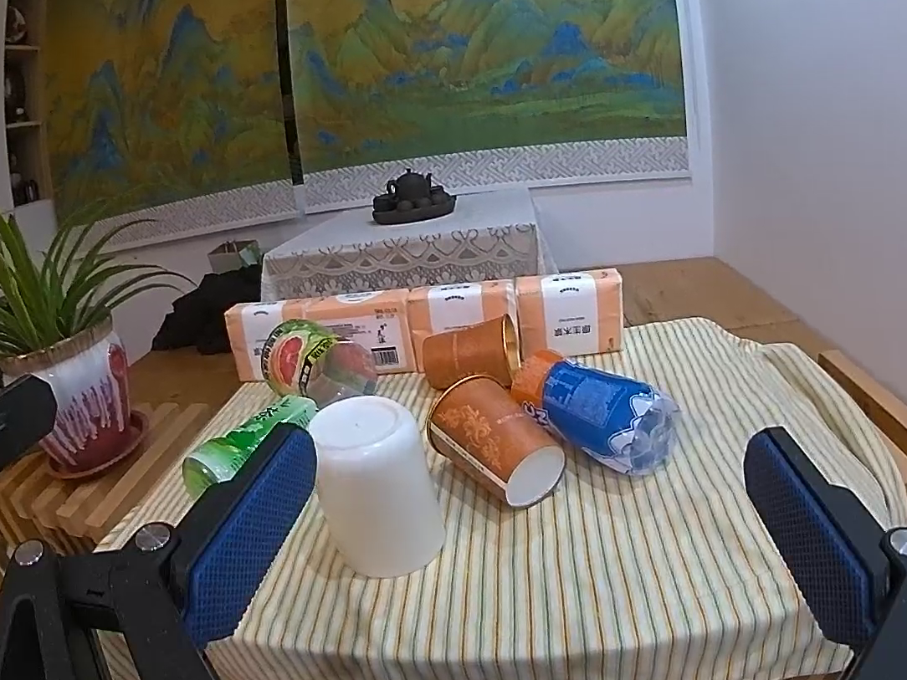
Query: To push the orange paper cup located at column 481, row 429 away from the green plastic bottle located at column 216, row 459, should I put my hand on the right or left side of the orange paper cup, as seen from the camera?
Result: left
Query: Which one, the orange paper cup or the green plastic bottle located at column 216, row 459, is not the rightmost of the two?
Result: the green plastic bottle
